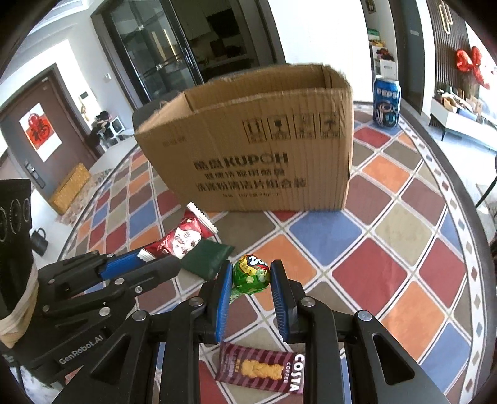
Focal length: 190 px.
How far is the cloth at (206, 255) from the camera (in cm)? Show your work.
Actual size ≈ 4.8 cm
Opposite edges: (194, 274), (216, 241)
Apparent size = √((216 - 194)² + (274 - 241)²) = 40 px
Distance from the camera = focal length · actual size / apparent size = 190 · 4.8 / 40 = 22.8 cm
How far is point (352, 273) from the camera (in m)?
0.172
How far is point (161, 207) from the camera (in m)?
0.327
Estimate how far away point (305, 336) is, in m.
0.063
